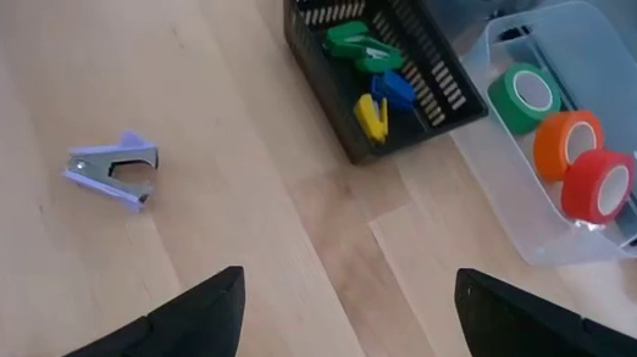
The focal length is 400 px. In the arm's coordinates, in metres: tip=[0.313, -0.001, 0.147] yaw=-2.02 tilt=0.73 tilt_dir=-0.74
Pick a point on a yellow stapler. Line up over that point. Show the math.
Yellow stapler: pixel (371, 113)
Going straight down, the gripper lands at: (271, 326)
Offset right in the image: about 0.071 m
Offset up in the image: about 0.163 m
Image right, in the arm's axes = (cos(yaw), sin(yaw)) = (cos(-2.02), sin(-2.02)) = (-0.434, -0.901)
Image up, in the arm's axes = (-sin(yaw), cos(yaw)) = (0.901, -0.434)
Move = offset right * image right + offset up * image up = 0.071 * (-0.434, -0.901) + 0.163 * (0.901, -0.434) = (0.116, -0.135) m
Target = tip + move = (0.313, -0.001) + (0.116, -0.135) = (0.429, -0.136) m
Distance to move = sqrt(0.116^2 + (-0.135)^2) = 0.178 m
Lined up before the move (within 0.02 m)? 0.178 >= 0.02, so no
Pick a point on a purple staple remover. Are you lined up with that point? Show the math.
Purple staple remover: pixel (94, 160)
Going straight down, the gripper lands at: (271, 326)
Offset right in the image: about -0.117 m
Offset up in the image: about 0.098 m
Image right, in the arm's axes = (cos(yaw), sin(yaw)) = (cos(-2.02), sin(-2.02)) = (-0.434, -0.901)
Image up, in the arm's axes = (-sin(yaw), cos(yaw)) = (0.901, -0.434)
Move = offset right * image right + offset up * image up = -0.117 * (-0.434, -0.901) + 0.098 * (0.901, -0.434) = (0.139, 0.063) m
Target = tip + move = (0.313, -0.001) + (0.139, 0.063) = (0.452, 0.062) m
Distance to move = sqrt(0.139^2 + 0.063^2) = 0.153 m
Lined up (within 0.02 m)? 0.153 >= 0.02, so no
